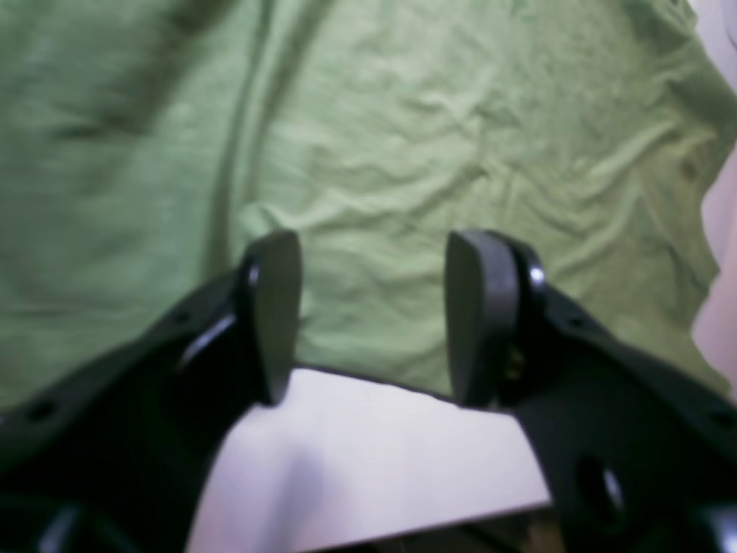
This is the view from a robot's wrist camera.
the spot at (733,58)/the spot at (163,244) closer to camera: The spot at (163,244)
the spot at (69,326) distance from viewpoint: 15.2 cm
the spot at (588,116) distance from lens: 31.9 cm
